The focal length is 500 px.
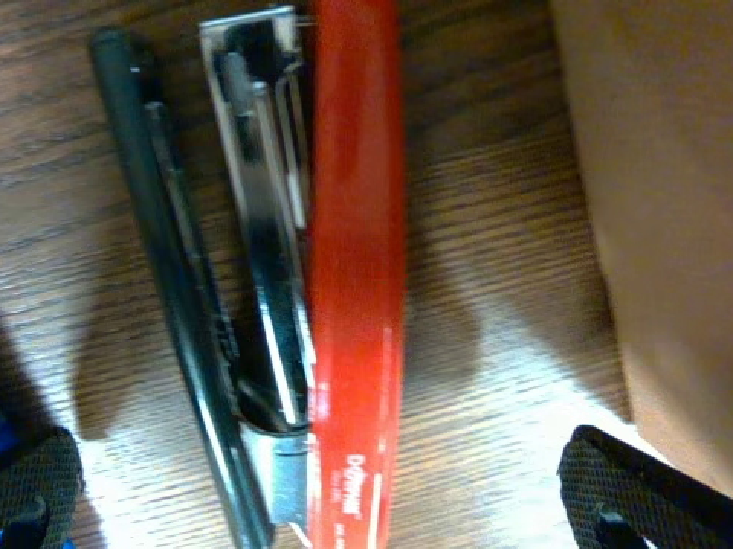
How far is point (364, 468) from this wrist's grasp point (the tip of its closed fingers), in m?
0.01

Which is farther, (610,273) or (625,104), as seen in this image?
(610,273)

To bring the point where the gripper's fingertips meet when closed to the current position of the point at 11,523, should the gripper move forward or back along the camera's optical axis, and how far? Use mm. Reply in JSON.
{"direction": "back", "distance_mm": 22}

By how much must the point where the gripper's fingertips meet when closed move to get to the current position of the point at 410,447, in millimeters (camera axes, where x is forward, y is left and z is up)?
(22, -19, -6)

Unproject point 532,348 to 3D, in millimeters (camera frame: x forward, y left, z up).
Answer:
(113, -36, -16)

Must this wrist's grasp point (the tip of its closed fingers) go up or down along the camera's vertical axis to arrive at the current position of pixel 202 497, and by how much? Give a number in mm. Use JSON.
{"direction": "down", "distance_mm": 17}

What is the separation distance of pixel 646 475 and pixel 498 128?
0.202 ft

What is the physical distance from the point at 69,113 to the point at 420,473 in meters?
0.11

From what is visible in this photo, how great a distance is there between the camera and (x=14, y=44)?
0.07m

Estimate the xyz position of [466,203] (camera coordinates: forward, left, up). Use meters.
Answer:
(0.098, -0.019, 0.014)

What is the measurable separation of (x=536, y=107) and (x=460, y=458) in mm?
80

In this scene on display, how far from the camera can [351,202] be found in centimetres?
7.3

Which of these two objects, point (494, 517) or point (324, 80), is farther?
point (494, 517)

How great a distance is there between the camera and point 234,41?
0.07 metres

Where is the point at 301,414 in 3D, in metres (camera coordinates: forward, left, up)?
(0.085, 0.011, -0.024)

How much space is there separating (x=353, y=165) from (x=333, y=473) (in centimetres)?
5.3

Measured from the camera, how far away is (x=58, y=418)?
0.318 feet

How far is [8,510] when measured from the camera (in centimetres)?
7.0

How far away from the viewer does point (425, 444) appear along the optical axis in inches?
4.61

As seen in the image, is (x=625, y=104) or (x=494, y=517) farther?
(x=494, y=517)

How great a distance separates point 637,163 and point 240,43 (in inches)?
2.61

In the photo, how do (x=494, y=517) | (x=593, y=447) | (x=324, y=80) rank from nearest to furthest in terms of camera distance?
(x=324, y=80), (x=593, y=447), (x=494, y=517)

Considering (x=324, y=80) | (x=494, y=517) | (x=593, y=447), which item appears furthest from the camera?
(x=494, y=517)

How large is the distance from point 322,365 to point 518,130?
0.184 feet

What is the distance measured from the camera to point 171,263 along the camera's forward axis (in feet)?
0.26

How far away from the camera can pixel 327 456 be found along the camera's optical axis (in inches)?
3.38

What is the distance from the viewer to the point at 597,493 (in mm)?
87
